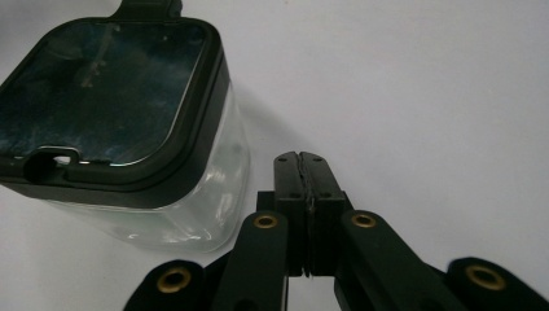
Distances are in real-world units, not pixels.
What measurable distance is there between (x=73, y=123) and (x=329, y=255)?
0.09 metres

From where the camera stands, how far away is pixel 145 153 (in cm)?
8.3

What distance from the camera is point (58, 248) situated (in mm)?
153

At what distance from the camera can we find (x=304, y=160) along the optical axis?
101mm

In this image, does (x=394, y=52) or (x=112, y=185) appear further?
(x=394, y=52)

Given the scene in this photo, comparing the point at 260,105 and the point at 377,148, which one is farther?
the point at 260,105

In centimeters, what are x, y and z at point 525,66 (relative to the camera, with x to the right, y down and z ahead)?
(18.4, -6.5, 20.5)

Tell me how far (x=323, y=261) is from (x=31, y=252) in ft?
0.55

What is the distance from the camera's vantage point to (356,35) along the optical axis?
0.23 meters

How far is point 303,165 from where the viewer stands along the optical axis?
0.10 m

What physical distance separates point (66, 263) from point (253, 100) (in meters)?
0.15

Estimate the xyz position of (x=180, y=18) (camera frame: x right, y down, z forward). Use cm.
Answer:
(-3.9, -5.7, 11.6)

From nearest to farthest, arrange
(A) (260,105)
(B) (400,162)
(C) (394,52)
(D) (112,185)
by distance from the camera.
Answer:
(D) (112,185) < (B) (400,162) < (A) (260,105) < (C) (394,52)

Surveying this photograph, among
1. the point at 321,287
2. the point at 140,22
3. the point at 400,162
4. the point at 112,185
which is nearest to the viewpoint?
the point at 112,185

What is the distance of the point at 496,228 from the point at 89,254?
8.53 inches

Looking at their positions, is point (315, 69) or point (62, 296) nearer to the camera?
point (62, 296)

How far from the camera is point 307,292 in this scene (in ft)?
0.45

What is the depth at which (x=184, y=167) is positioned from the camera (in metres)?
0.09

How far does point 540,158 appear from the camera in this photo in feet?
0.55

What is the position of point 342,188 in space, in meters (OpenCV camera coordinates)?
(0.040, 0.019, 0.163)

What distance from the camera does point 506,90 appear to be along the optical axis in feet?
0.64

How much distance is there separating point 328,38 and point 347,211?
0.20 metres

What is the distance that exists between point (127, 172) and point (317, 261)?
0.06 metres
